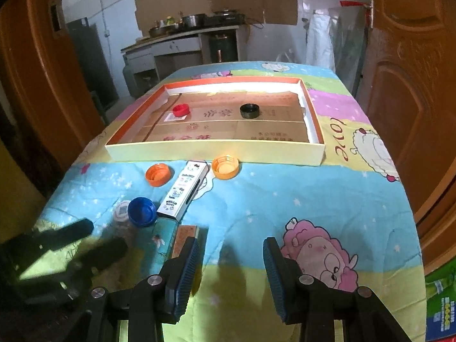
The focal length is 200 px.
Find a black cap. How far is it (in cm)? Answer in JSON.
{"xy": [250, 110], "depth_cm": 28.3}
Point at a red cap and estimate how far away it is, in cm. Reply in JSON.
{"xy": [181, 109], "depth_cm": 31.4}
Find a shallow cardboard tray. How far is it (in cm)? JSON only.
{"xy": [217, 150], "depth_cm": 22.4}
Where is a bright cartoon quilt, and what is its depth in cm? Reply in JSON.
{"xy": [316, 195], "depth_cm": 19.2}
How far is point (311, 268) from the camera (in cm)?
14.7
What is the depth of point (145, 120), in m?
0.331
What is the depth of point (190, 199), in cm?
20.2
